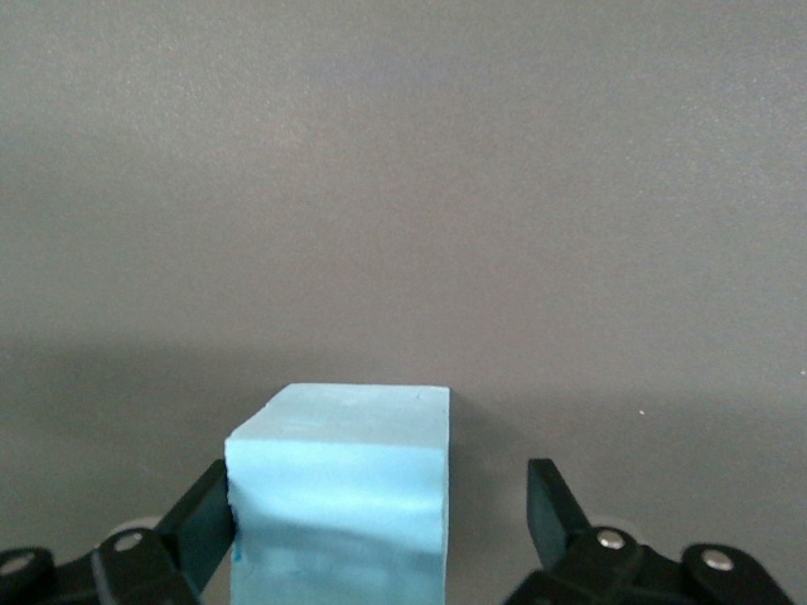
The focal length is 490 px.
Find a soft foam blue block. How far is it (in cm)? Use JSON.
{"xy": [337, 469], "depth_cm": 12.9}
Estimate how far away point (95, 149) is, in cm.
18.1
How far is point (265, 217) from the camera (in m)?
0.181
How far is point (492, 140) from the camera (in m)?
0.175
